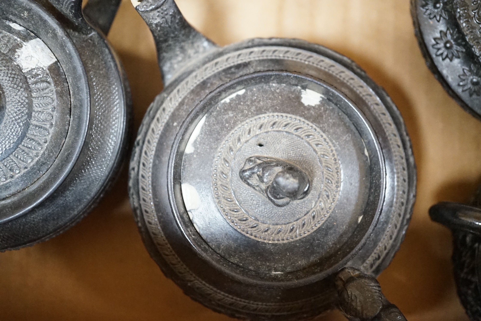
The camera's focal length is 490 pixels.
(1) Give an estimate of the overall length of the teapot finial knob. Answer in inches. Just the number.
Solution: 1.1
